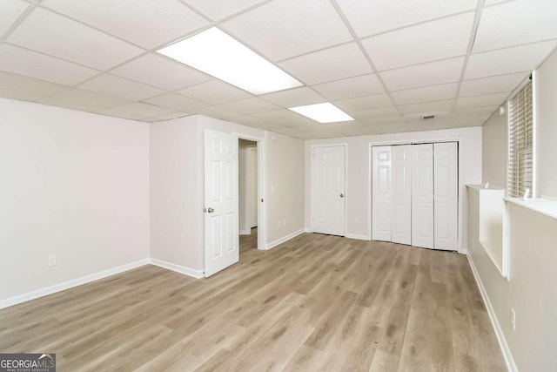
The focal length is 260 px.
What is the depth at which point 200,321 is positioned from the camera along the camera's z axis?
261 centimetres

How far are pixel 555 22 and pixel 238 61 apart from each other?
6.63 feet

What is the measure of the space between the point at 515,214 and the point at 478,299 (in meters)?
1.58

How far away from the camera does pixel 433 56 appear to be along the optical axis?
1.92m

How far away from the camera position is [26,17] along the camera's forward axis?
145 cm

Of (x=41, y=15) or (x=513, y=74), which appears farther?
(x=513, y=74)

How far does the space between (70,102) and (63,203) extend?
1.31 m

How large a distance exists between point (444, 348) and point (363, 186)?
3.88m

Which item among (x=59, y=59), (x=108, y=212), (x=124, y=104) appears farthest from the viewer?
(x=108, y=212)

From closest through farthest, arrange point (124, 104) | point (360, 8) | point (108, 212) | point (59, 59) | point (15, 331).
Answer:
1. point (360, 8)
2. point (59, 59)
3. point (15, 331)
4. point (124, 104)
5. point (108, 212)

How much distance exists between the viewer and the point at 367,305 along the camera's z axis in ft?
9.62

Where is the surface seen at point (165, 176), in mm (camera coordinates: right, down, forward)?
(-1823, -155, 4125)

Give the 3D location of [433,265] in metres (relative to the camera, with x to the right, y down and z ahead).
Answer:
(2.56, 1.31, 4.21)

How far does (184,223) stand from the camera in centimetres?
390

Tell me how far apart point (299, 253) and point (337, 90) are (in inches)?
126

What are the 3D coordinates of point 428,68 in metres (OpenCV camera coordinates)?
(1.26, -0.98, 2.14)

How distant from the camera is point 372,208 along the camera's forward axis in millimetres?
5730

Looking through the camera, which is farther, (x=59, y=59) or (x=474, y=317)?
(x=474, y=317)

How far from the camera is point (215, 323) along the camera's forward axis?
258cm

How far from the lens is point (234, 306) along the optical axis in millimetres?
2930

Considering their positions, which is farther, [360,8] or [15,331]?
[15,331]

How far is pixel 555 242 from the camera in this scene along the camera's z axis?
1.36 m

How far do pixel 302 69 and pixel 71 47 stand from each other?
168 centimetres
